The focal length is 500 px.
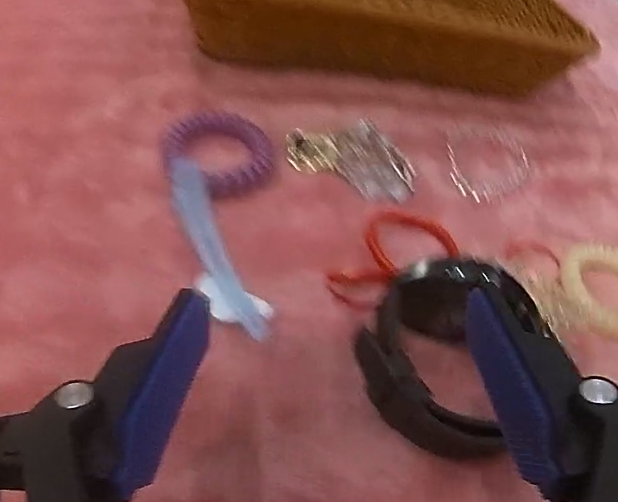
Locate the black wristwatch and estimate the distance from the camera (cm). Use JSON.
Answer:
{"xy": [437, 307], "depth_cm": 15.9}

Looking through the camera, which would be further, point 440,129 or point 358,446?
point 440,129

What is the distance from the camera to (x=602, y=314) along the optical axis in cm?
17.9

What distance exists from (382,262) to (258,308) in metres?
0.05

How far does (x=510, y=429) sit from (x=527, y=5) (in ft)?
1.21

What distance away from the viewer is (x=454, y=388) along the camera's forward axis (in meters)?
0.15

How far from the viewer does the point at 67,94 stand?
21.3 centimetres

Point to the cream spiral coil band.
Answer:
[610,291]

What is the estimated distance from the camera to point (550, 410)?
0.07 metres

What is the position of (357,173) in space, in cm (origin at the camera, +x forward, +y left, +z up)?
(21.0, -2.1, 3.3)

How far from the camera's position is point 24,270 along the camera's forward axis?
0.499 ft

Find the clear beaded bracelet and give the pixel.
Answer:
(489, 166)

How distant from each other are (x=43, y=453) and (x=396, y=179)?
179mm

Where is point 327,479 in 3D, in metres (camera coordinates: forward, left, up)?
(0.130, -0.004, -0.065)

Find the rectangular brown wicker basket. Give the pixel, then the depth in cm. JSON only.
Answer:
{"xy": [381, 18], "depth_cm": 22.5}

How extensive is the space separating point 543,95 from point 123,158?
258 millimetres

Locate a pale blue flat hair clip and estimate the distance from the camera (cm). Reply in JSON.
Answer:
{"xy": [212, 243], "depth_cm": 17.4}

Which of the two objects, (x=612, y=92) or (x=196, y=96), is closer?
(x=196, y=96)

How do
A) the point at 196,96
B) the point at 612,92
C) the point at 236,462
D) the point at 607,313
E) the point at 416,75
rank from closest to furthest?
the point at 236,462
the point at 607,313
the point at 196,96
the point at 416,75
the point at 612,92

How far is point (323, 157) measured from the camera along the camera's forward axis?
213mm

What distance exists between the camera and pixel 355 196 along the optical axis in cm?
20.1

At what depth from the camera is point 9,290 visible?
0.480 feet

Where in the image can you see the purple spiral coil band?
(220, 154)
